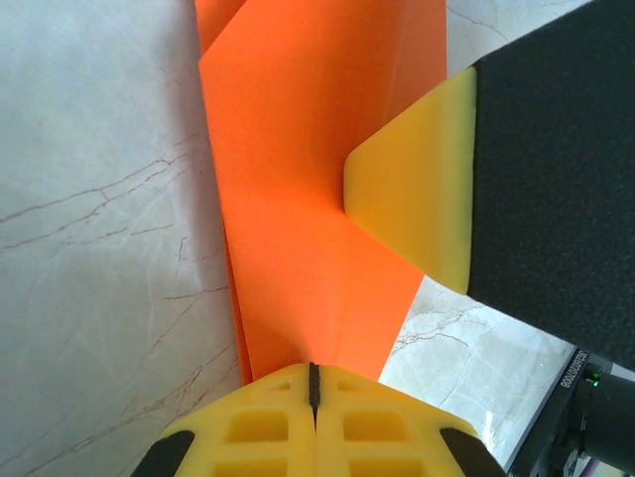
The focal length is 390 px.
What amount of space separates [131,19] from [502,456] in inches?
10.56

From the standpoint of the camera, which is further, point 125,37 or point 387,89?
point 387,89

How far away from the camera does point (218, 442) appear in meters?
0.061

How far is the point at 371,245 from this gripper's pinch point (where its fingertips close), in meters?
0.040

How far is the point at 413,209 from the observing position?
6.9 cm

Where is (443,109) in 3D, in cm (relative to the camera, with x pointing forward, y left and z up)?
(6.0, -2.0, 2.0)

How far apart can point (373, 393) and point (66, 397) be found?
2.20 inches

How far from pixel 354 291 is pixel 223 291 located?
0.038 m

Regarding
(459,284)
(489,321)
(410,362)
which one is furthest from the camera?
(489,321)

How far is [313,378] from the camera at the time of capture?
81 millimetres

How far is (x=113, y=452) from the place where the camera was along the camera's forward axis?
0.075 meters

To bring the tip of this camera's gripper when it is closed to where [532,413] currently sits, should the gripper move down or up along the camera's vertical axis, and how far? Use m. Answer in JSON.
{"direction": "down", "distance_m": 0.079}

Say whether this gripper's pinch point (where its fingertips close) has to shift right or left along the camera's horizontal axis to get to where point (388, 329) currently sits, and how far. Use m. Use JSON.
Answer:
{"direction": "right", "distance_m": 0.023}

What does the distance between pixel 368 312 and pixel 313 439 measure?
0.056 metres

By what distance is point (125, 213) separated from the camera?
0.233 ft

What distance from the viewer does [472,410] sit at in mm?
187

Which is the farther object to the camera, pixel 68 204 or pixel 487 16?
pixel 487 16

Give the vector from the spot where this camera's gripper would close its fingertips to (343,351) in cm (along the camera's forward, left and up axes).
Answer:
(1.6, -0.8, 0.4)

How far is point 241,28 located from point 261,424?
77 millimetres

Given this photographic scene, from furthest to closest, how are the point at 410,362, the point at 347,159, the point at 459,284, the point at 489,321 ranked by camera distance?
1. the point at 489,321
2. the point at 410,362
3. the point at 347,159
4. the point at 459,284

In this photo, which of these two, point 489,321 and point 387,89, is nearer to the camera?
point 387,89

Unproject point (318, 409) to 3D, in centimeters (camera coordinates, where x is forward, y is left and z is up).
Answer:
(6.9, -0.1, -3.0)

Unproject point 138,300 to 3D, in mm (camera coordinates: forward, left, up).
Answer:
(75, 33, -12)

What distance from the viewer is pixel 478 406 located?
0.191m

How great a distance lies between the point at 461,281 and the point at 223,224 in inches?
1.94

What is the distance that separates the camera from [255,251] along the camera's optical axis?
87 millimetres

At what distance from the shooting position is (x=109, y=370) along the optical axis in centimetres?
7.2
